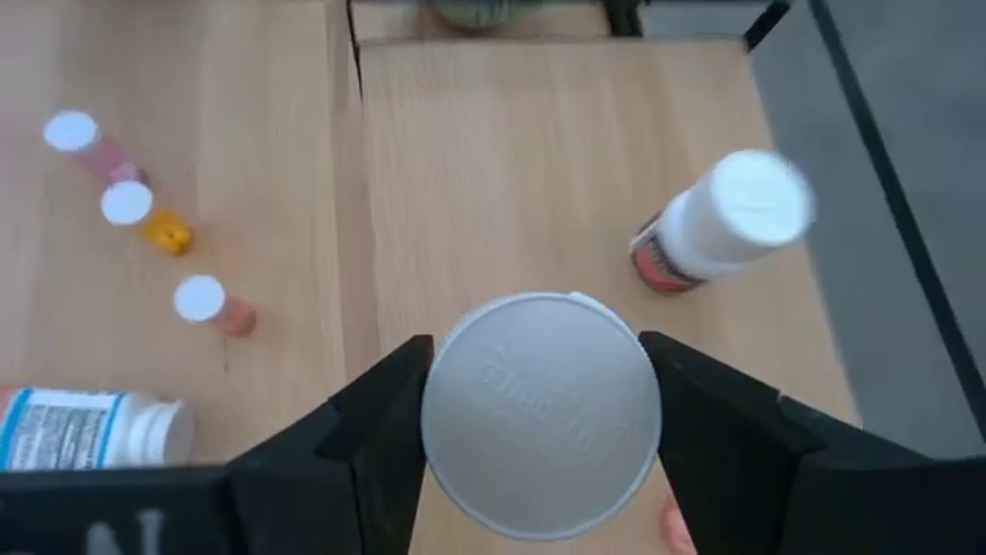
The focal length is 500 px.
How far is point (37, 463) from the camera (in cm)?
25.6
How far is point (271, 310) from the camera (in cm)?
33.1
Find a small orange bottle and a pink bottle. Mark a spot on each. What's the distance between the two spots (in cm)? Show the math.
Small orange bottle: at (128, 207), depth ≈ 27.6 cm
Pink bottle: at (73, 136), depth ≈ 28.2 cm
Gap in the image plane ≈ 5.5 cm
Depth gap = 28.2 − 27.6 = 0.6 cm
Total distance = √(gap in the image plane² + depth gap²) = √(5.5² + 0.6²) = 5.5 cm
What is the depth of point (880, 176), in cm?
128.5
